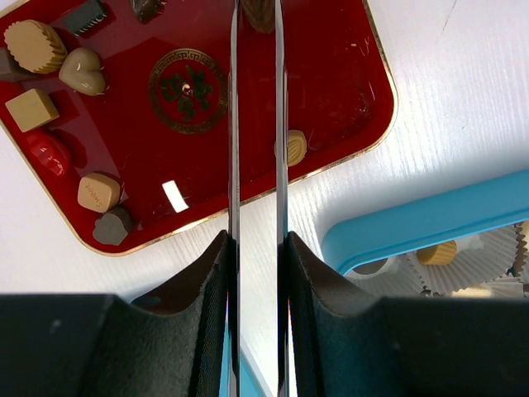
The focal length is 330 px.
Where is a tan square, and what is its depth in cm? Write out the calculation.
Location: (32, 110)
Edge pixels: (13, 119), (51, 100)
Size in the image = √((51 - 13)² + (119 - 100)²) = 42 px
Actual size ≈ 2.6 cm
Distance from the camera = focal length · actual size / size in the image = 330 · 2.6 / 42 = 20.4 cm
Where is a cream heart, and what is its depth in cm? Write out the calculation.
Location: (83, 74)
Edge pixels: (76, 91), (95, 53)
Size in the image = √((95 - 76)² + (91 - 53)²) = 42 px
Actual size ≈ 2.7 cm
Distance from the camera = focal length · actual size / size in the image = 330 · 2.7 / 42 = 21.2 cm
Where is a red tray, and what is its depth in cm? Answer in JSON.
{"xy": [347, 99], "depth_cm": 21.2}
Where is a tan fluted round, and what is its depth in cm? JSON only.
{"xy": [35, 45], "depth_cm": 19.4}
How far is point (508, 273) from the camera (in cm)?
22.1
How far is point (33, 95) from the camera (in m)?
0.205
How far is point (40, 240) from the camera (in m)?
0.260
